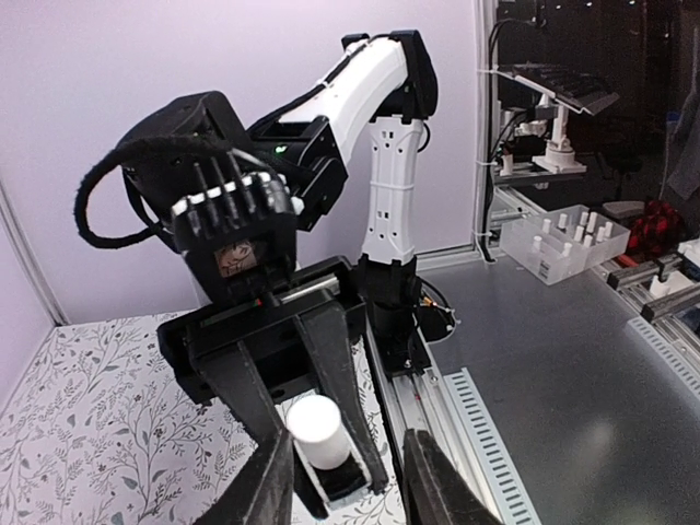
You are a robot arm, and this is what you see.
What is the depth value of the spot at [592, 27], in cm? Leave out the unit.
239.6
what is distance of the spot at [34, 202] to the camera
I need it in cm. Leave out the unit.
59.7
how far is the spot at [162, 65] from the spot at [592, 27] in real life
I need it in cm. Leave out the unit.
357.1
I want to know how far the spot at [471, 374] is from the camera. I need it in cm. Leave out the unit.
50.2
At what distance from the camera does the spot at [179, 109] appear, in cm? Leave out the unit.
18.3
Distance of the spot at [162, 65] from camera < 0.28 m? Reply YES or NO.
NO
